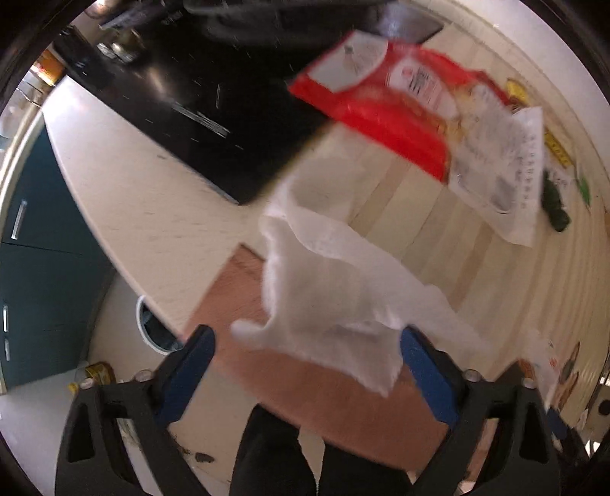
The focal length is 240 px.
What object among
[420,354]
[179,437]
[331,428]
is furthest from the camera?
[179,437]

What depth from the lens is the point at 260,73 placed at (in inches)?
5.32

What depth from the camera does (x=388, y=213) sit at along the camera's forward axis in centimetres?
12.6

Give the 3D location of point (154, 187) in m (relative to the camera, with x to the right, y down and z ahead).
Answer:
(-0.105, -0.051, 0.132)

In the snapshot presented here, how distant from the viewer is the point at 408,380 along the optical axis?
0.396ft

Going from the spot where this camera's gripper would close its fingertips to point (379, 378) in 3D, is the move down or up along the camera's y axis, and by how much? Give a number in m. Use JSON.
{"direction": "down", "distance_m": 0.033}

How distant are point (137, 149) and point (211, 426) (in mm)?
1185

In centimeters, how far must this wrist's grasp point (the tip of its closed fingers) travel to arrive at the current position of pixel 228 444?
118.8

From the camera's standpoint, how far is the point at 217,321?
0.404 feet

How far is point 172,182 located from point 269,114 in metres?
0.079

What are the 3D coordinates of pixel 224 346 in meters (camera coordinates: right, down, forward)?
(-0.047, 0.050, 0.123)

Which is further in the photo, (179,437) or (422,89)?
(179,437)

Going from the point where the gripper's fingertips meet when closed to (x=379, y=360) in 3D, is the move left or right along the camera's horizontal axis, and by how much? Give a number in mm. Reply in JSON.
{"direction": "right", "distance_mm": 42}

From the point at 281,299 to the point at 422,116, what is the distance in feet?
0.500

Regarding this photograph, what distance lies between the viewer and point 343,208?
4.99 inches

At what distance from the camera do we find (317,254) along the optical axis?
0.386 feet

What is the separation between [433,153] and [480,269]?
0.083 metres

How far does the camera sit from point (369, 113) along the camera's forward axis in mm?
126

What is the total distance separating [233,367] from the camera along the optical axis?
122mm

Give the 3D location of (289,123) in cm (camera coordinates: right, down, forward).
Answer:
(-1.0, -8.9, 13.2)

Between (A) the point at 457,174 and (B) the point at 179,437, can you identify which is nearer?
(A) the point at 457,174

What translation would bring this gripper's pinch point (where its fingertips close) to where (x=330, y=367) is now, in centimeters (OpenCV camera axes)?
(1.4, 2.6, -1.1)

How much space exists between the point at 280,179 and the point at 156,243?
0.298 ft

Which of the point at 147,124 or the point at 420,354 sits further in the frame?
the point at 147,124

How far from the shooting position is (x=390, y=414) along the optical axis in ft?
0.390

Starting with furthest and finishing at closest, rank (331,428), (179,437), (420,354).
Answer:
(179,437)
(331,428)
(420,354)

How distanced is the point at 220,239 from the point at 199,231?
0.59 inches
